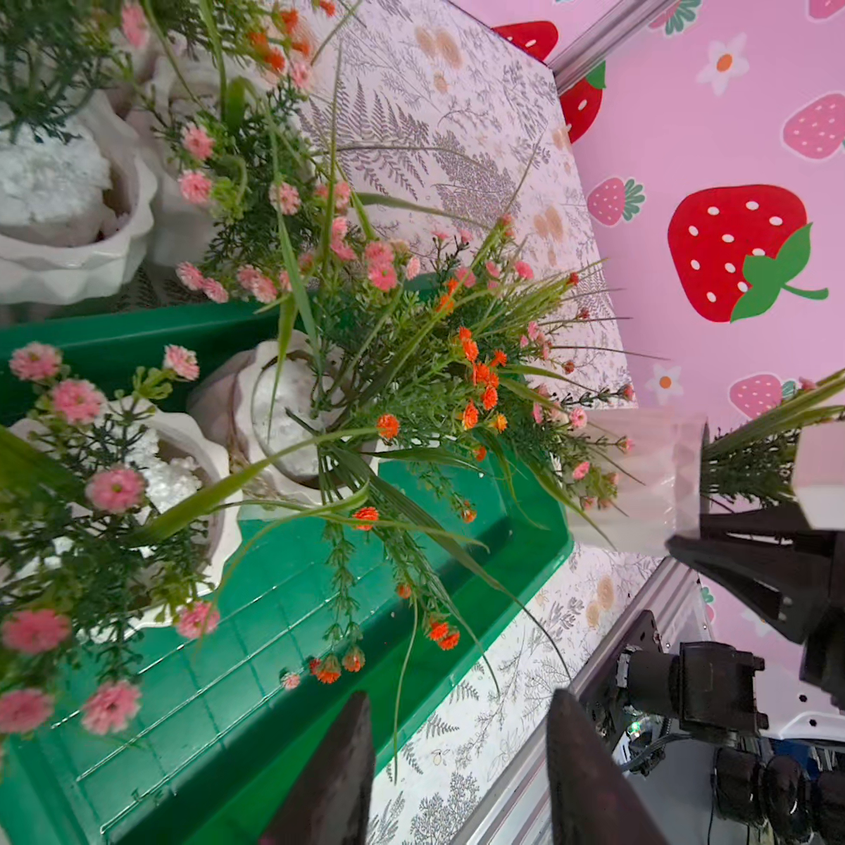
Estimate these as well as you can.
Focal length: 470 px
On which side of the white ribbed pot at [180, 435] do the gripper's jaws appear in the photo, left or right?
Right.
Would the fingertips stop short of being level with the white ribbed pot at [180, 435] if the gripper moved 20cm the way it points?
No.
